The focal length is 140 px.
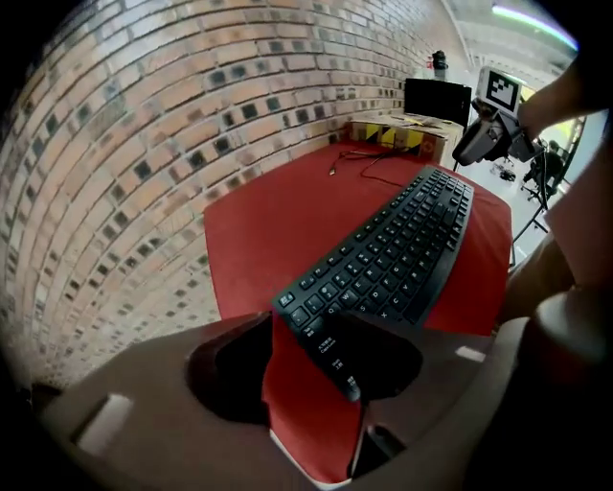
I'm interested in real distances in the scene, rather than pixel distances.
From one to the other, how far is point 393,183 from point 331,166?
0.174 metres

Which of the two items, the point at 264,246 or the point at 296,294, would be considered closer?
the point at 296,294

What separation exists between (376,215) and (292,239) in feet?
0.430

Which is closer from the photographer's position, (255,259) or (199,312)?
(255,259)

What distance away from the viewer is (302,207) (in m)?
0.274

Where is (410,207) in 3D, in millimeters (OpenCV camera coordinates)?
(159, -52, 189)

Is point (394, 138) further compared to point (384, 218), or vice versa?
point (394, 138)

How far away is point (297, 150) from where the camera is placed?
0.467 m

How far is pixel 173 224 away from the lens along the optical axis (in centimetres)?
35.0

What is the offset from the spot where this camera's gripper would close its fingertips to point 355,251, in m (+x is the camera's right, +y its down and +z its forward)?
(0.051, -0.042, 0.055)

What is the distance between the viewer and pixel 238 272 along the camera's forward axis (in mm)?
206

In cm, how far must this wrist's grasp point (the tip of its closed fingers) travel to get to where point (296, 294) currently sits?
4.0

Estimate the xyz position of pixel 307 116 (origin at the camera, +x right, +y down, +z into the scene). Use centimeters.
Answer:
(0.8, -43.3, 40.8)

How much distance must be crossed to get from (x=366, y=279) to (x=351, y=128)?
0.637m

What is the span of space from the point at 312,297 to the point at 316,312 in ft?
0.049

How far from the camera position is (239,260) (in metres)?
0.221

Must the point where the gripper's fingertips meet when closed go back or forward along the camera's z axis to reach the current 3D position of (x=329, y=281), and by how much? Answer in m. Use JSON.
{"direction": "forward", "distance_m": 0.038}

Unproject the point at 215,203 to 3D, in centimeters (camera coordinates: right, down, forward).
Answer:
(-27.1, -11.4, 38.5)

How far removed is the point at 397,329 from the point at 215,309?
2.833 ft

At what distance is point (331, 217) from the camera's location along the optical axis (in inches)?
9.43

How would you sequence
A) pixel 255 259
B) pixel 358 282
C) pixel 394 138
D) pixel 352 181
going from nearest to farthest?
pixel 358 282 < pixel 255 259 < pixel 352 181 < pixel 394 138

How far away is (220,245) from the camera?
257mm

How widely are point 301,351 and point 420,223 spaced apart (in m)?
0.217

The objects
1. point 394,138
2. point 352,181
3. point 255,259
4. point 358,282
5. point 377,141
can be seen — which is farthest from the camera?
point 377,141

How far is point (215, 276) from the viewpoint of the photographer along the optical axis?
0.211 meters

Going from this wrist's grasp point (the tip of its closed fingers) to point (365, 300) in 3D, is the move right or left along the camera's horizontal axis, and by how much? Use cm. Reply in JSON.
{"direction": "right", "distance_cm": 5.0}

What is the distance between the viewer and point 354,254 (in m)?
0.162
